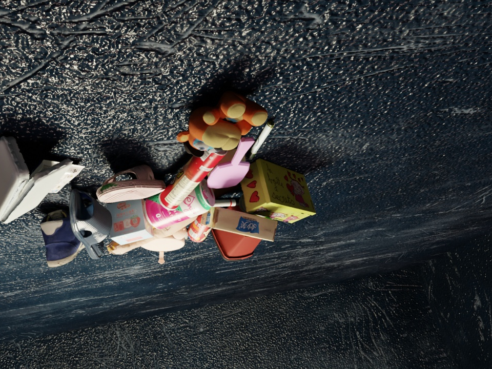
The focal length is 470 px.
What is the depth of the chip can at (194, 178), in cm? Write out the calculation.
Opposite edges: (215, 148), (163, 206)
Real size across the line of sight ≈ 17.2 cm
Size in the image = sqrt((215 - 163)^2 + (206 - 148)^2) = 78 px
Distance from the camera = focal length * real size / size in the image = 470 * 17.2 / 78 = 103.6 cm
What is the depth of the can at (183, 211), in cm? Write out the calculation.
Opposite edges: (145, 216), (212, 192)
Real size across the line of sight ≈ 17.8 cm
Size in the image = sqrt((212 - 145)^2 + (216 - 192)^2) = 71 px
Distance from the camera = focal length * real size / size in the image = 470 * 17.8 / 71 = 117.8 cm
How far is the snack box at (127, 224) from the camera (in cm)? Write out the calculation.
Opposite edges: (126, 200), (132, 242)
Real size across the line of sight ≈ 10.8 cm
Size in the image = sqrt((132 - 126)^2 + (242 - 200)^2) = 42 px
Distance from the camera = focal length * real size / size in the image = 470 * 10.8 / 42 = 120.9 cm
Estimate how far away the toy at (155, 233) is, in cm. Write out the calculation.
Opposite edges: (107, 249), (195, 218)
Real size across the line of sight ≈ 25.3 cm
Size in the image = sqrt((195 - 107)^2 + (249 - 218)^2) = 93 px
Distance from the camera = focal length * real size / size in the image = 470 * 25.3 / 93 = 127.9 cm
